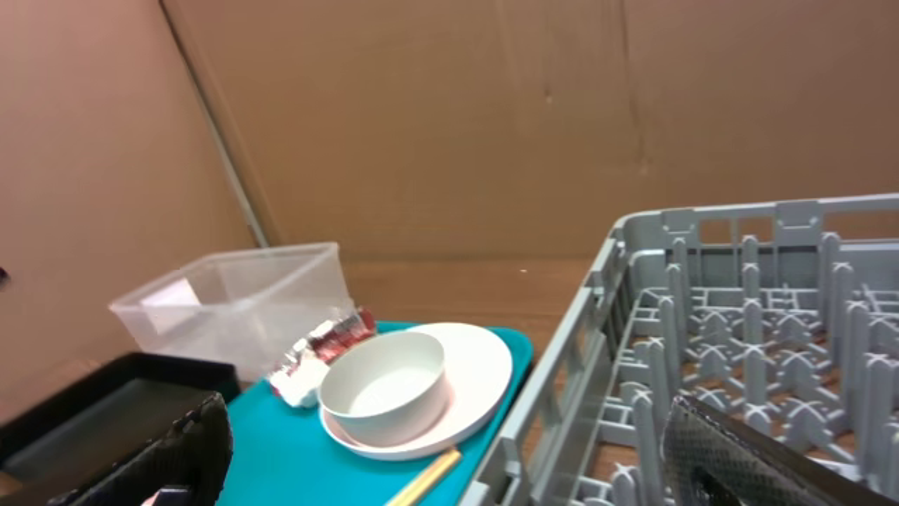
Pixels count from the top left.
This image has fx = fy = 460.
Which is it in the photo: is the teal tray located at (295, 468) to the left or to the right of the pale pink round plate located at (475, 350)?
Left
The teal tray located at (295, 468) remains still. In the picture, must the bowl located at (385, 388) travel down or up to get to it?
Down
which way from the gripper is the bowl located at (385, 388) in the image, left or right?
Left
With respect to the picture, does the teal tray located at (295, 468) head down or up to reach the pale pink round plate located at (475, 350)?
Up
